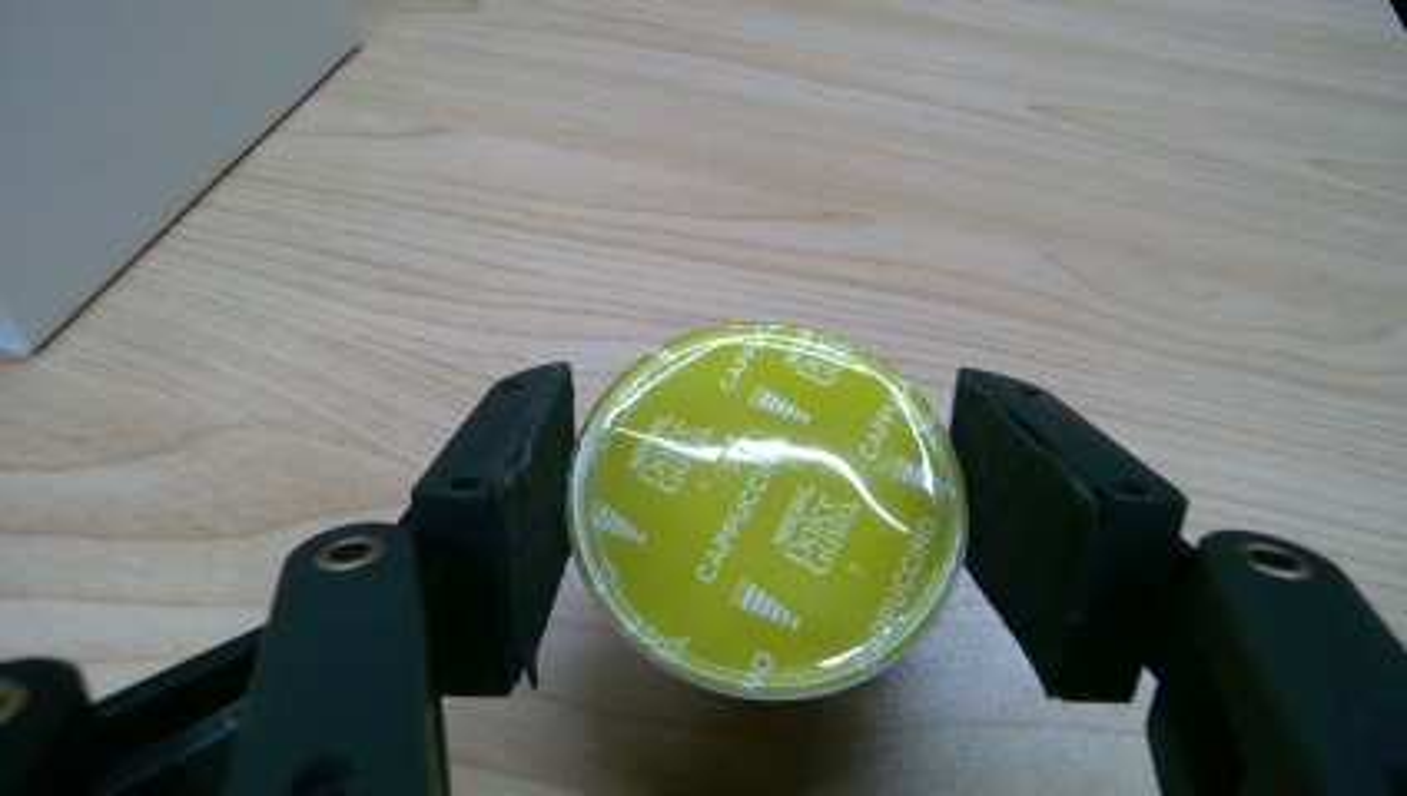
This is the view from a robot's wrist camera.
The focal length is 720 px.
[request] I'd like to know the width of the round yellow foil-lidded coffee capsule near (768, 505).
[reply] 49 mm.
